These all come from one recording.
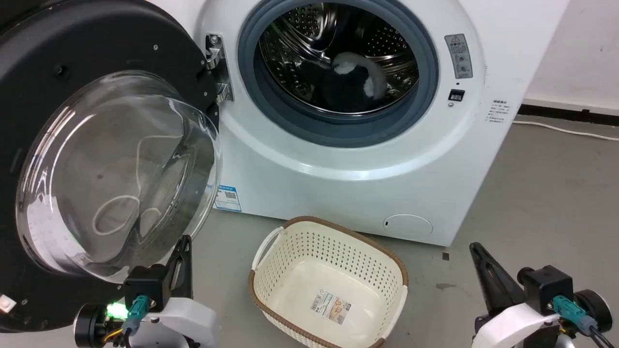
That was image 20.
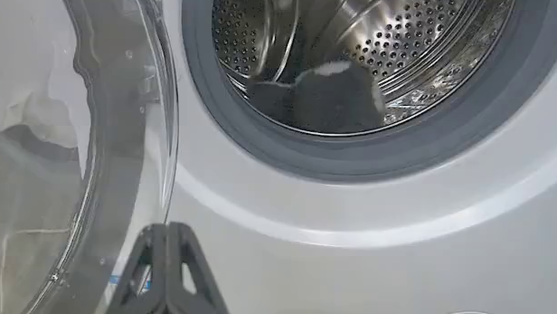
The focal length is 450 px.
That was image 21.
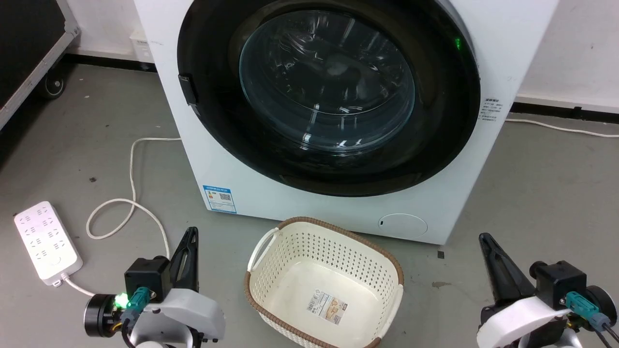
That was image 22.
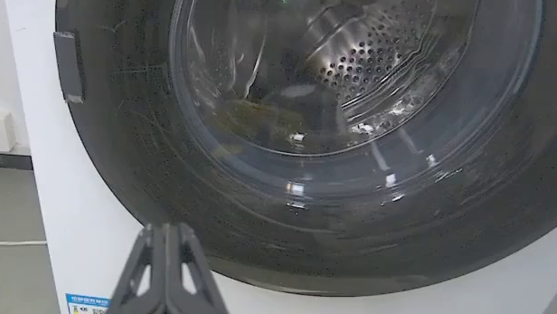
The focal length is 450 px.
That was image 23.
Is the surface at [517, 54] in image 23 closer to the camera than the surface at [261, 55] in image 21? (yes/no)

Yes.

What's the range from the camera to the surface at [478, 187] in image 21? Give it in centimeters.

52.7

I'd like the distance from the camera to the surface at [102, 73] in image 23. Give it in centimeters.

38.5

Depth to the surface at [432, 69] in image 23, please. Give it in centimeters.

46.9

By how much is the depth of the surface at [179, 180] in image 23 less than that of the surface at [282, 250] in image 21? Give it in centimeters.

11.1

